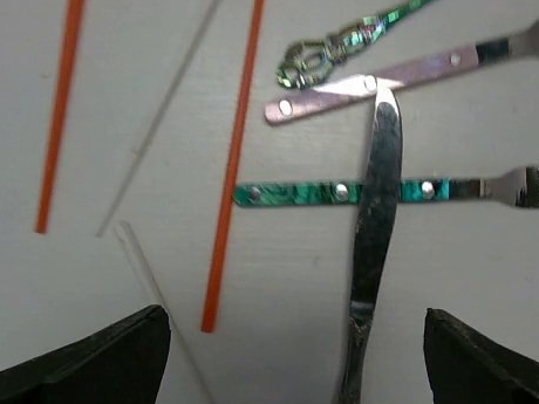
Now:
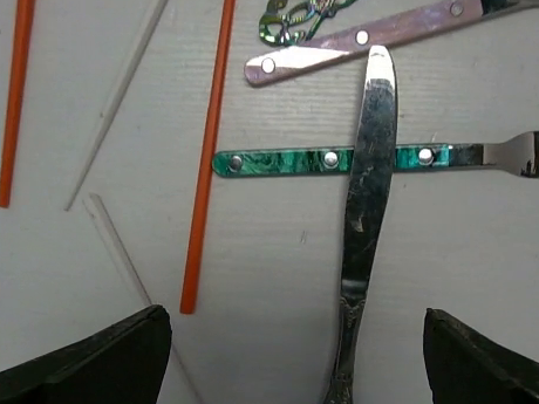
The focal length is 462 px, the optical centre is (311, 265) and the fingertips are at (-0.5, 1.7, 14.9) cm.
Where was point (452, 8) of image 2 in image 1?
[451, 58]
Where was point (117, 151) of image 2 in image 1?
[147, 183]
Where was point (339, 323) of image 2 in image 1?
[348, 342]
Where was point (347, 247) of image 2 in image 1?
[356, 271]
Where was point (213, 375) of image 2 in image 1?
[229, 388]
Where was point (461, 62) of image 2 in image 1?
[459, 106]
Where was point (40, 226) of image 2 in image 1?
[73, 250]
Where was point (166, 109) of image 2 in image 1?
[192, 145]
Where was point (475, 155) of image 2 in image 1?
[472, 188]
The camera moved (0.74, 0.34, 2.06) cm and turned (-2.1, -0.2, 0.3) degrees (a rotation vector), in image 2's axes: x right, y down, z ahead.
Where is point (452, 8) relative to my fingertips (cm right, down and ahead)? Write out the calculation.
Match in image 1: (451, 58)
Lens distortion: small
Without the rotation = (451, 58) rotated by (2.1, 0.2, -0.3) degrees = (454, 36)
Parallax in y = 36 - 8 = 28 px
Pixels from centre = 36 - 265 = -229 px
Depth = (focal length × move down - pixels from centre × move ahead) / parallax = (462 × 0.34 - (-229) × 2.06) / 28 = (157.08 - (-471.74)) / 28 = 628.82 / 28 = 22.5 cm
Right of the camera ≈ 7.0 cm
Down from the camera ≈ -12.7 cm
Offset = (right, down, depth) - fingertips = (7.0, -12.7, 22.5) - (-0.5, 1.7, 14.9) = (7.5, -14.4, 7.6) cm
Between the fingers? no
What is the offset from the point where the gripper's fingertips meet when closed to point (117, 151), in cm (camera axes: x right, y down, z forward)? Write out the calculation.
Match in image 1: (147, 183)
Lens distortion: small
Without the rotation = (147, 183) rotated by (2.1, 0.2, -0.3) degrees = (147, 166)
Parallax in x = 147 - 117 = 30 px
Pixels from centre = 147 - 311 = -164 px
Depth = (focal length × move right - pixels from centre × move ahead) / parallax = (462 × 0.74 - (-164) × 2.06) / 30 = (341.88 - (-337.84)) / 30 = 679.72 / 30 = 22.7 cm
Right of the camera = (x - centre x) × depth / focal length = (117 - 311) × 22.7 / 462 = -9.5 cm
Down from the camera = (y - centre y) × depth / focal length = (151 - 265) × 22.7 / 462 = -5.6 cm
Offset = (right, down, depth) - fingertips = (-9.5, -5.6, 22.7) - (-0.5, 1.7, 14.9) = (-9.0, -7.3, 7.8) cm
Between the fingers? no
